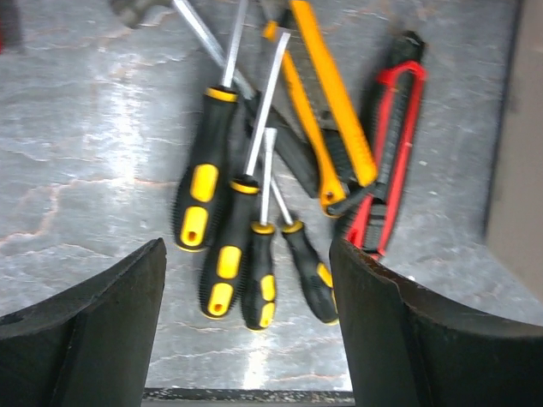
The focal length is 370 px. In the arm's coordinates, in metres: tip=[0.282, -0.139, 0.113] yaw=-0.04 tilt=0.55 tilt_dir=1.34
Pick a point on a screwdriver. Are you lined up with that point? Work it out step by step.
Screwdriver: pixel (200, 190)
Spot straight below the gripper: (233, 188)
Error right in the image ≈ -0.020 m
Error up in the image ≈ 0.001 m
Image right, in the arm's axes = (cos(yaw), sin(yaw)) = (cos(-0.04), sin(-0.04)) = (0.999, -0.040)
Image up, in the arm's axes = (-sin(yaw), cos(yaw)) = (0.040, 0.999)
Move = error right × image right + error up × image up = -0.020 × (0.999, -0.040) + 0.001 × (0.040, 0.999) = (-0.020, 0.002) m
Goal = tip + move = (0.282, -0.139) + (-0.020, 0.002) = (0.262, -0.137) m
Length of the move = √((-0.020)² + 0.002²) = 0.02010 m
Lined up (within 0.02 m)? 0.02010 ≥ 0.02, so no
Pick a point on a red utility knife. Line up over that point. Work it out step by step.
Red utility knife: pixel (390, 111)
Spot straight below the gripper: (233, 188)
Error right in the image ≈ 0.096 m
Error up in the image ≈ 0.045 m
Image right, in the arm's axes = (cos(yaw), sin(yaw)) = (cos(-0.04), sin(-0.04)) = (0.999, -0.040)
Image up, in the arm's axes = (-sin(yaw), cos(yaw)) = (0.040, 0.999)
Move = error right × image right + error up × image up = 0.096 × (0.999, -0.040) + 0.045 × (0.040, 0.999) = (0.098, 0.041) m
Goal = tip + move = (0.282, -0.139) + (0.098, 0.041) = (0.380, -0.098) m
Length of the move = √(0.098² + 0.041²) = 0.106 m
Lined up to begin with (within 0.02 m)? 0.106 ≥ 0.02, so no
